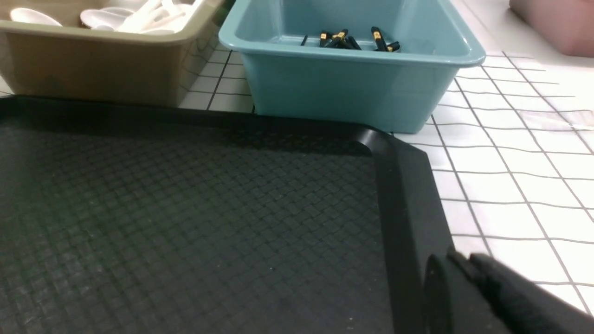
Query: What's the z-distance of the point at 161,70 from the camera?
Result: 37.8 cm
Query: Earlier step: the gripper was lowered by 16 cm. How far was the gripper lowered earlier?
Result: 16 cm
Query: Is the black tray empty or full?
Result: It looks empty.
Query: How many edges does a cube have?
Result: 12 edges
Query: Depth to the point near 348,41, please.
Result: 54.9 cm
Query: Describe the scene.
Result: A large black tray sits in the foreground on a white surface marked with a dark grid. Behind it are a brown bin holding white items and a blue bin with some small black items in it. Part of a dark, blurry object shows at the bottom right.
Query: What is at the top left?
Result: It is a brown bin with white items inside.
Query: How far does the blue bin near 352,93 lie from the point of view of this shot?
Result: 37.6 cm
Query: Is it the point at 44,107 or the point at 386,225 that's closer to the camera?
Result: The point at 386,225
